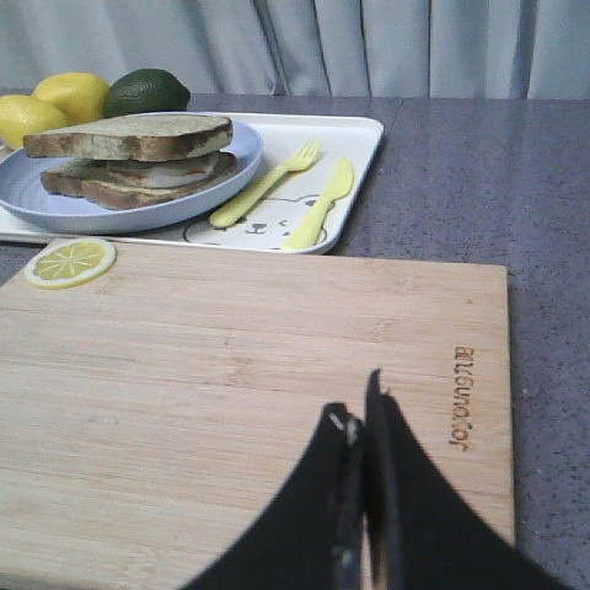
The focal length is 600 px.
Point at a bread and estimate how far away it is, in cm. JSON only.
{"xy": [155, 135], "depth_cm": 45.2}
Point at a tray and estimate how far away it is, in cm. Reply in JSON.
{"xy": [352, 138], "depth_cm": 61.0}
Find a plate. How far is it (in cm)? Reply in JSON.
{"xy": [16, 187], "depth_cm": 51.2}
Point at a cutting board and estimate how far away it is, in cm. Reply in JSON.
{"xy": [141, 402], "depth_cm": 31.1}
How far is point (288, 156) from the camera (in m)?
0.582
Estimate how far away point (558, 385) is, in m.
0.329
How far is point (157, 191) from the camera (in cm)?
47.3
